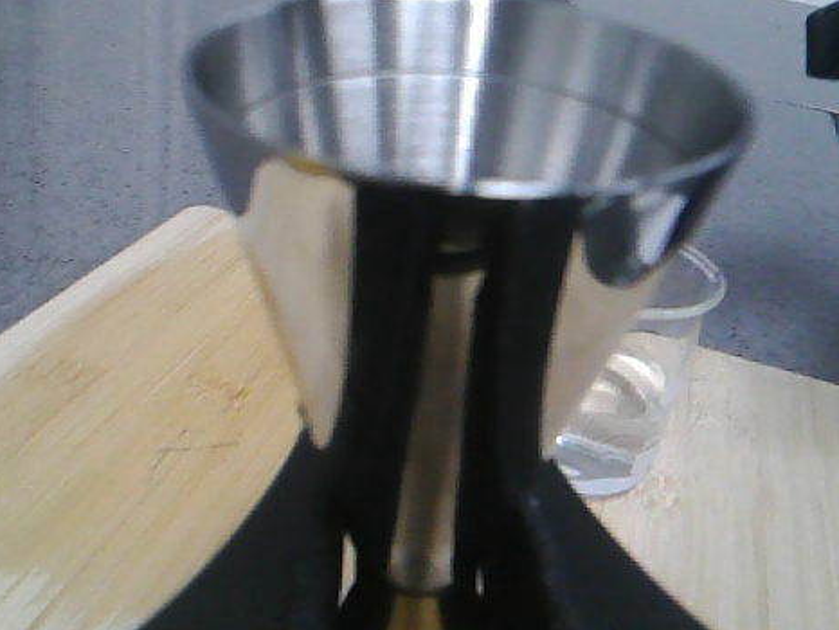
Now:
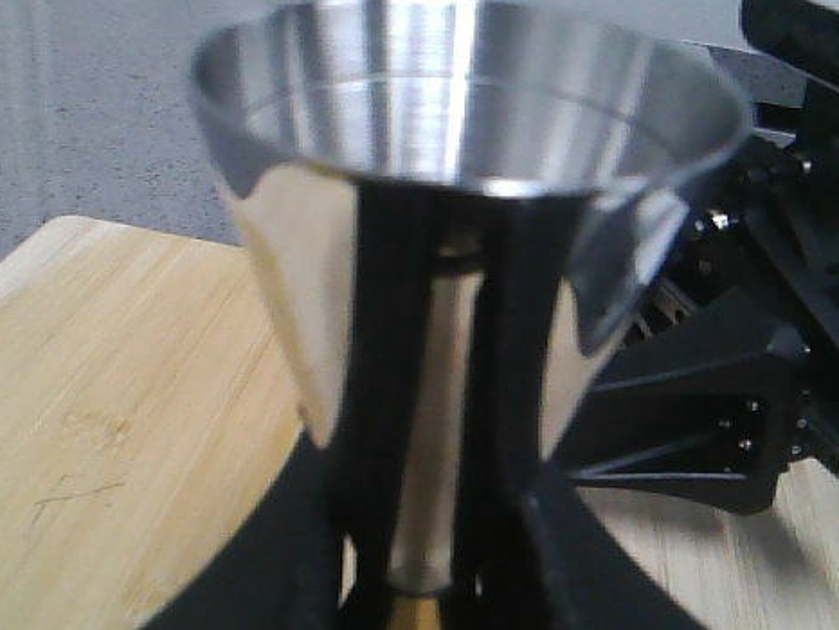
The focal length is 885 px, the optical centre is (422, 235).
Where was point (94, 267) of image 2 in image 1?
[222, 253]
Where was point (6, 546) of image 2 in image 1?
[129, 484]
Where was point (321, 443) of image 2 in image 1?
on the gripper
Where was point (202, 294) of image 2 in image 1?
hidden
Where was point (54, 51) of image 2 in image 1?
hidden
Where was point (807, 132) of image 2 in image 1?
moved
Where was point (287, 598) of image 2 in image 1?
on the gripper
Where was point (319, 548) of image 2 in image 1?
on the gripper
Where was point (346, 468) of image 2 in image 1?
on the gripper
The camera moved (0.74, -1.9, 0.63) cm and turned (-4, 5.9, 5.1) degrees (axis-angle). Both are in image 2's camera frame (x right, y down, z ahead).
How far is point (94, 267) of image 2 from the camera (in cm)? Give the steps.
Same point in image 1: (222, 253)
Lens distortion: small
Corrected for the turn = (222, 253) rotated by (4, -5.9, -5.1) degrees = (123, 213)
Disparity in y = 213 - 267 = -54 px
Pixels from centre = 213 - 235 = -22 px
Depth = (focal length * move down - pixels from centre * move ahead) / disparity = (885 * (-1.9) - (-22) * 0.63) / (-54) = (-1681.5 - (-13.86)) / (-54) = -1667.64 / (-54) = 30.9 cm
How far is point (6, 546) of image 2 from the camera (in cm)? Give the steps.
Same point in image 1: (129, 484)
Lens distortion: small
Corrected for the turn = (129, 484) rotated by (4, -5.9, -5.1) degrees = (52, 456)
Disparity in y = 456 - 546 = -90 px
Pixels from centre = 456 - 235 = 221 px
Depth = (focal length * move down - pixels from centre * move ahead) / disparity = (885 * (-1.9) - 221 * 0.63) / (-90) = (-1681.5 - 139.23) / (-90) = -1820.73 / (-90) = 20.2 cm
